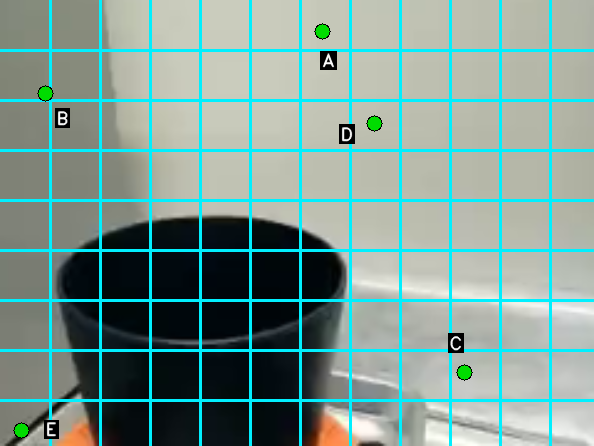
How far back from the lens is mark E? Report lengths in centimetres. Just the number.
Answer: 26.3
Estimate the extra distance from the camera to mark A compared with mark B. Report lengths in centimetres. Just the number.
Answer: 9.5
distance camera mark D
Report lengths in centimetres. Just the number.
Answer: 38.3
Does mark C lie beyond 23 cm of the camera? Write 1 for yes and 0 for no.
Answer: 1
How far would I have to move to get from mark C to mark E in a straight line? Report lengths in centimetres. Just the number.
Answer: 31.8
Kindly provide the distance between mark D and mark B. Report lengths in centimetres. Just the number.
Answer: 22.2
